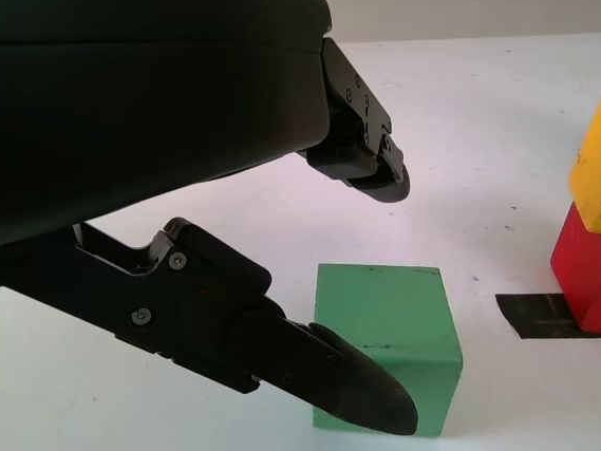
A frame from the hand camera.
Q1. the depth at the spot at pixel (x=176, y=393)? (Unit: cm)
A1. 17.6 centimetres.

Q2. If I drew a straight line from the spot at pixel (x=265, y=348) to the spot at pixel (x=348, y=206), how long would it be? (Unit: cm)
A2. 19.9 centimetres.

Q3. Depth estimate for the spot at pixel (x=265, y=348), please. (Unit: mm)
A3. 94 millimetres.

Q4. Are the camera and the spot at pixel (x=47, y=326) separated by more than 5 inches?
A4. Yes.

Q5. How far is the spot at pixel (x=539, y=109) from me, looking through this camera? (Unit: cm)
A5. 40.3 centimetres.

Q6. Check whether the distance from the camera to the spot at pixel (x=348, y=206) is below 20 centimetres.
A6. No.

